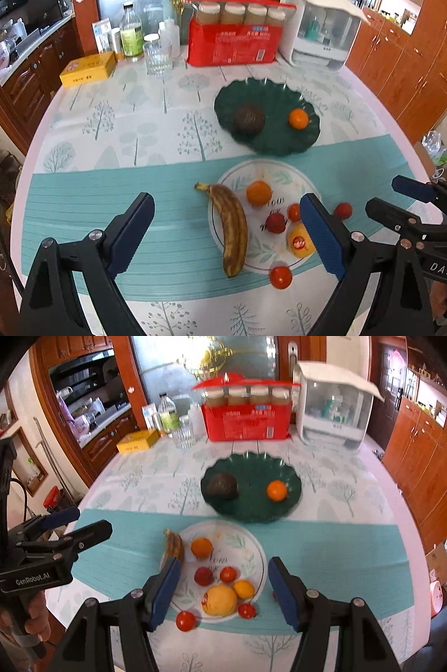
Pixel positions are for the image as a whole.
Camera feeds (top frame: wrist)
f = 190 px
how far is the white plate located at (267, 257) from the yellow tin located at (88, 72) in real life
A) 1.129 m B) 0.638 m
B) 0.638 m
open gripper how much for the orange located at (299, 119)?
A) 0.018 m B) 0.029 m C) 0.046 m
C) 0.046 m
